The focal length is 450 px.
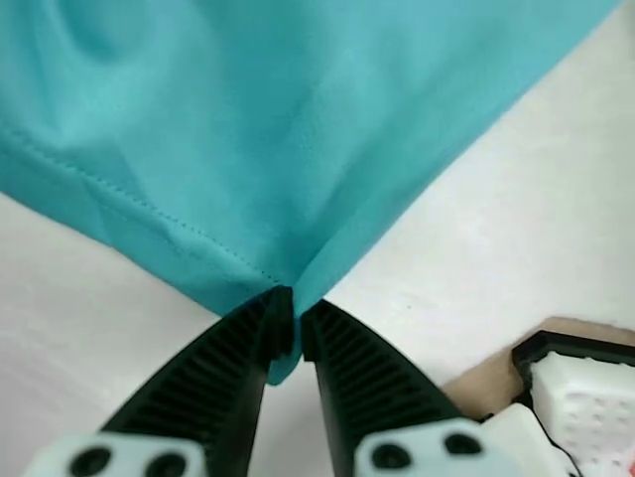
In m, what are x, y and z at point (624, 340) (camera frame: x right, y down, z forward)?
(0.117, 0.039, 0.170)

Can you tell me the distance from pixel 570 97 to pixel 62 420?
207 millimetres

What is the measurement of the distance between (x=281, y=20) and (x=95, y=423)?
0.161 meters

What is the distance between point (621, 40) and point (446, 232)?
0.069m

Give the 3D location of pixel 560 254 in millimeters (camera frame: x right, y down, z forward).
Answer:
(81, 5, 150)

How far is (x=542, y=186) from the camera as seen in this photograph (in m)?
0.138

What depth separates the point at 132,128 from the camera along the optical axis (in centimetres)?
12.1

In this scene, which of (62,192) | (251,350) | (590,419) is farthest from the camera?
(590,419)

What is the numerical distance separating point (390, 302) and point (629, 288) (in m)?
0.085

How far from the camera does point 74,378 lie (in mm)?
164

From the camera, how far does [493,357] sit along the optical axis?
171 mm

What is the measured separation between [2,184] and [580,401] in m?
0.201

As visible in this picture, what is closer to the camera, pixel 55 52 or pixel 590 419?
pixel 55 52

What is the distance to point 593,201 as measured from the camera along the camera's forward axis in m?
0.142

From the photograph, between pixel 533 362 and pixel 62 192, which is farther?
pixel 533 362

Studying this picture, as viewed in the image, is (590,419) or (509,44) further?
(590,419)

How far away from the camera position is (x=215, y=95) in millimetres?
120

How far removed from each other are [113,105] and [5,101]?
0.028 metres

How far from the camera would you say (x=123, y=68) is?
0.115 m

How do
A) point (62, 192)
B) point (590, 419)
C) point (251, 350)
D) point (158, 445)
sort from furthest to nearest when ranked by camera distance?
point (590, 419) > point (62, 192) > point (251, 350) > point (158, 445)

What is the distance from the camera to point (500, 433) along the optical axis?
0.501 ft

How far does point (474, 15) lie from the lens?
4.49 inches

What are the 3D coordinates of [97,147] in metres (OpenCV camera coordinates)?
(-0.059, -0.025, 0.122)
